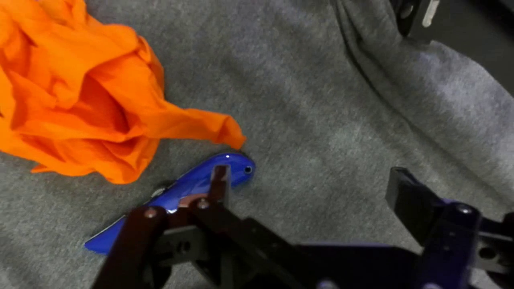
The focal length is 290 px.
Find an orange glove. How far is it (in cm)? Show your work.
Position in the image: (88, 100)
Edges: (122, 25), (122, 184)
Apparent span = 184 − 25 = 159 px
True span ≈ 9.2 cm
Depth = focal length × true span ÷ apparent span = 290 × 9.2 ÷ 159 = 16.8 cm
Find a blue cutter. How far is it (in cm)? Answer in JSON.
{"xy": [192, 176], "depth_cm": 22.2}
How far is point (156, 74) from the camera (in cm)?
17.5
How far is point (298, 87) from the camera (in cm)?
22.8
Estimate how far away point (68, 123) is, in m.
0.161
